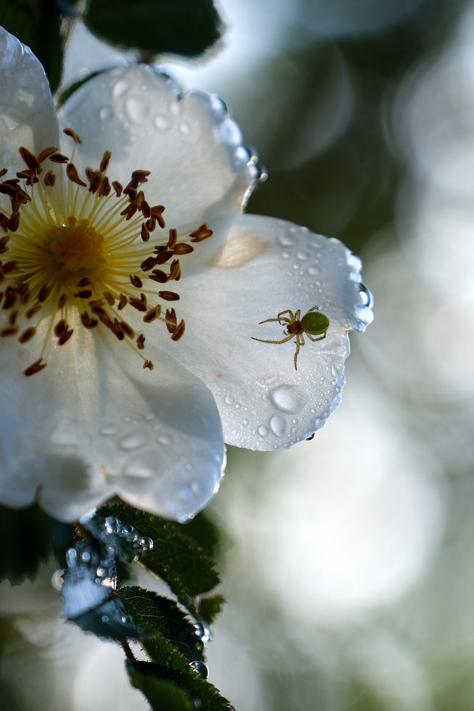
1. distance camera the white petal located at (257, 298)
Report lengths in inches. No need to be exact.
about 4 in
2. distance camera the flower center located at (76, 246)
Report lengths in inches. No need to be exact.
about 4 in
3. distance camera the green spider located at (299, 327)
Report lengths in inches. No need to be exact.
about 3 in
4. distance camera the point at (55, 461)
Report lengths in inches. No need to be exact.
about 3 in
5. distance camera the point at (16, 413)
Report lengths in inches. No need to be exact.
about 3 in
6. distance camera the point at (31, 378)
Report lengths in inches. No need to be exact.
about 3 in
